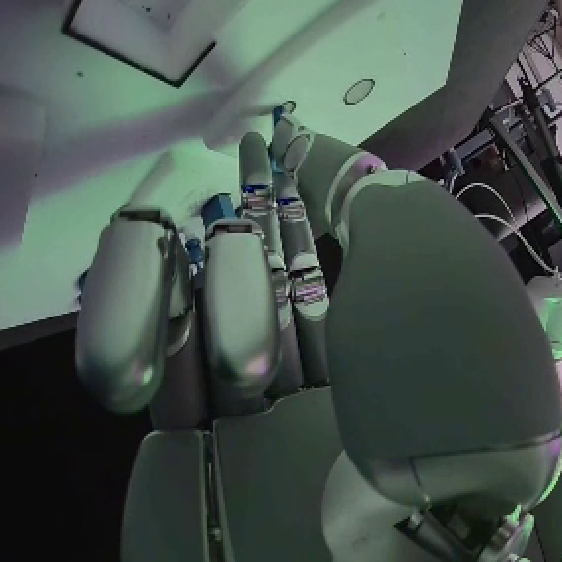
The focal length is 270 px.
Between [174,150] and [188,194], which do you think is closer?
[174,150]

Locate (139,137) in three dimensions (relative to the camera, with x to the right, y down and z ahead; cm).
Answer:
(-6.8, -4.9, 10.9)

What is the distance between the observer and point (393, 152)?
332 millimetres

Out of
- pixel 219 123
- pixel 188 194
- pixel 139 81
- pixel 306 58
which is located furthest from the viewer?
pixel 188 194

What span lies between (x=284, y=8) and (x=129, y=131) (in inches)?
3.06

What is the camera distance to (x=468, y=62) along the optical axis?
0.563ft

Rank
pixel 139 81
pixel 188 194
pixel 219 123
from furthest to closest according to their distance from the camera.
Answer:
pixel 188 194
pixel 219 123
pixel 139 81

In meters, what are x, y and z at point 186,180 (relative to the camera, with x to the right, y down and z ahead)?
(-0.060, -0.047, 0.156)

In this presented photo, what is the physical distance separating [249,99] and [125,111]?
0.057 metres

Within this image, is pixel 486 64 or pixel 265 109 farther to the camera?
pixel 486 64

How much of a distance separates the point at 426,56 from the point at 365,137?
0.091 metres

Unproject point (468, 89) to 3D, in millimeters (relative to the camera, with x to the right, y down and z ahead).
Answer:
(228, -190, 236)

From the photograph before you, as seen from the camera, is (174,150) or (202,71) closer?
(202,71)

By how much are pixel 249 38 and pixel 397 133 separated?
24.0 cm

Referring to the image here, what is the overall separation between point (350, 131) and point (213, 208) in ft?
0.392

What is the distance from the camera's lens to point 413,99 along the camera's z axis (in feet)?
0.652

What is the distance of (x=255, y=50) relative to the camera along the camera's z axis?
3.72 inches

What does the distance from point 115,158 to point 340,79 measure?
0.123m

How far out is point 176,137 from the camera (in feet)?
0.399

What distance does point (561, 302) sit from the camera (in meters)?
0.287

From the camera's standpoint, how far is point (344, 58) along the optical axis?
0.114 meters

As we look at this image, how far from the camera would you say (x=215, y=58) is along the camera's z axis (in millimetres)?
91

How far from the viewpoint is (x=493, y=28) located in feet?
0.427
